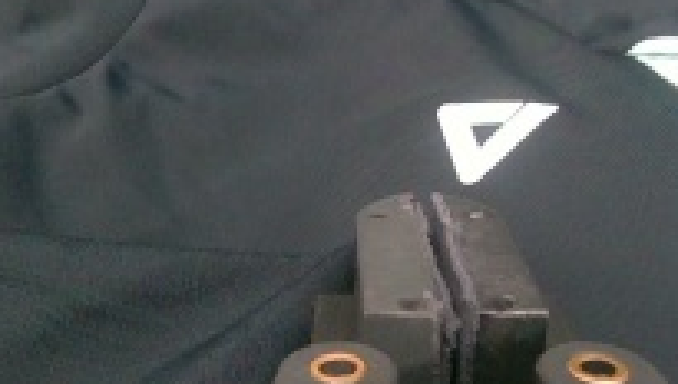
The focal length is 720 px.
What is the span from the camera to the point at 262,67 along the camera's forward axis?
6.41 inches

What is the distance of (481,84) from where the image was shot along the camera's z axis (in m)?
0.156

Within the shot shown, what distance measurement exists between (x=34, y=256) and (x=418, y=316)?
7.3cm

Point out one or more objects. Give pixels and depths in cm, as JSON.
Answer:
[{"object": "small white triangle logo", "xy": [494, 140], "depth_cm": 14.3}]

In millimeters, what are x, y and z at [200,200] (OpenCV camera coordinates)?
(-27, 2, 141)

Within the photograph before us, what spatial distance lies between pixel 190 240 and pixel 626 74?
0.105 m

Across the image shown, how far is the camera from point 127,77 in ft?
0.501

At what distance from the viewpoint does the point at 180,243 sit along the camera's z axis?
134 mm

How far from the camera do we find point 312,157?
0.149 m

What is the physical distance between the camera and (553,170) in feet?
0.451

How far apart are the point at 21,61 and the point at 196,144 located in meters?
0.039

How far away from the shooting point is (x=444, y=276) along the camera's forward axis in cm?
8.8

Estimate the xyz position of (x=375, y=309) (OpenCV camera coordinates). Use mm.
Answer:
(4, 13, 79)

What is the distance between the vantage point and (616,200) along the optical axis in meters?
0.135

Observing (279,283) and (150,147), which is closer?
(279,283)

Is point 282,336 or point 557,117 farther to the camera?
point 557,117

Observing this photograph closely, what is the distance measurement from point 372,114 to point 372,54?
1.8cm

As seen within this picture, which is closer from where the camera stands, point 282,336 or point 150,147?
point 282,336
